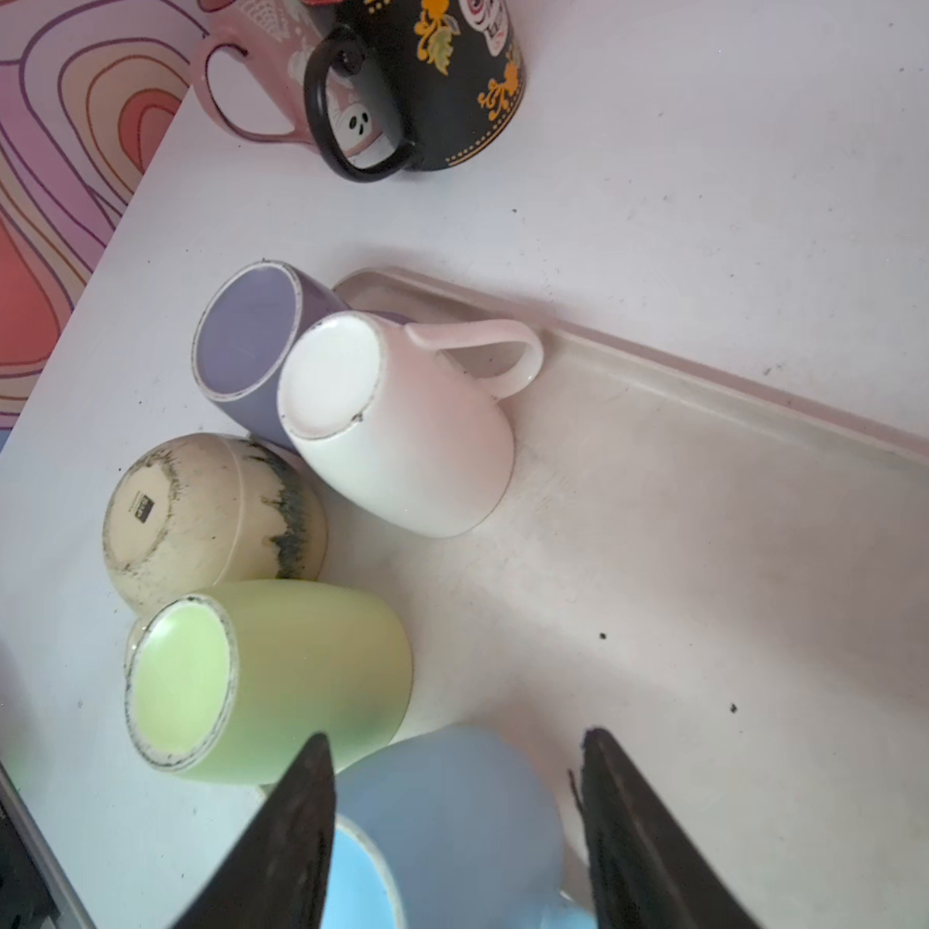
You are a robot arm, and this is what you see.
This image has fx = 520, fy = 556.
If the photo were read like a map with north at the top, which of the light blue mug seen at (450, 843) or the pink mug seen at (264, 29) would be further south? the light blue mug
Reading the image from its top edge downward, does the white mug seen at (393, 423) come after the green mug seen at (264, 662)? no
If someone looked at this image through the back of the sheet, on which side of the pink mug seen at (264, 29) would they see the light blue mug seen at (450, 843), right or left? left
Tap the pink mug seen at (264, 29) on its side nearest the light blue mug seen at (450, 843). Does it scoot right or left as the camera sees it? left
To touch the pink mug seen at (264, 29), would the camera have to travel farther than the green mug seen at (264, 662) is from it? yes
